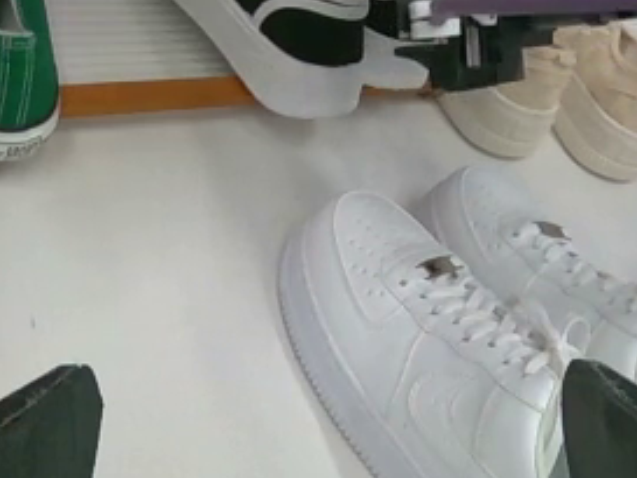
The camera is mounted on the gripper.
From the camera, how far is point [528, 269]?
Options: 110.2 cm | 52.5 cm
52.5 cm
I want to know how far point [498, 355] is from the camera.
Options: 43.4 cm | 72.7 cm
43.4 cm
From where the camera stands, is point [206, 5] or point [22, 199] closer?
Options: point [206, 5] | point [22, 199]
point [22, 199]
